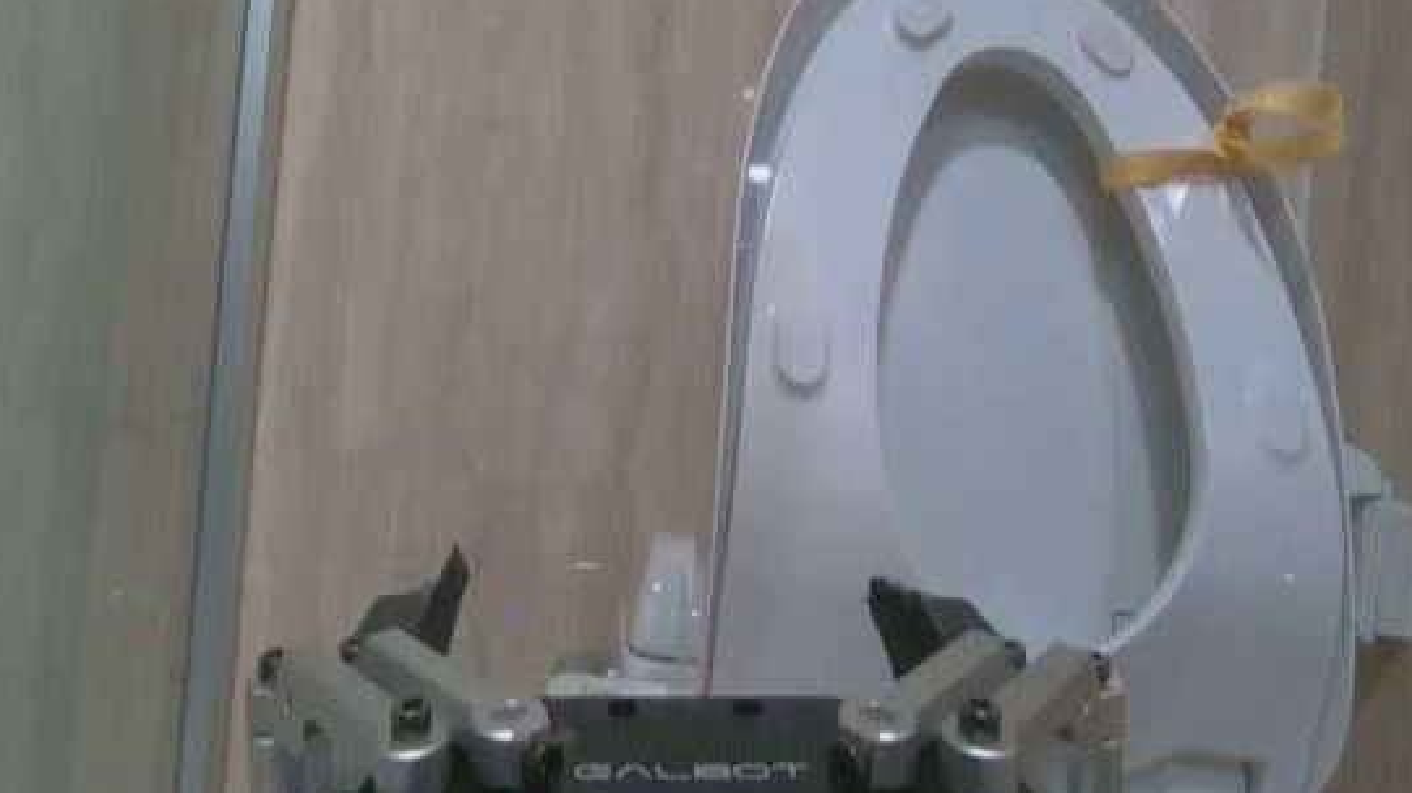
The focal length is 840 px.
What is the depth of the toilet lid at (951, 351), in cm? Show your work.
True span ≈ 37.3 cm
Opposite edges: (732, 336), (1328, 379)
Span in pixels = √((1328 - 732)² + (379 - 336)²) = 598 px
Distance = focal length × true span / span in pixels = 840 × 37.3 / 598 = 52.4 cm
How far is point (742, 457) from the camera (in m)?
0.482
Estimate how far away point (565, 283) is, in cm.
79.1
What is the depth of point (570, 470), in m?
0.774
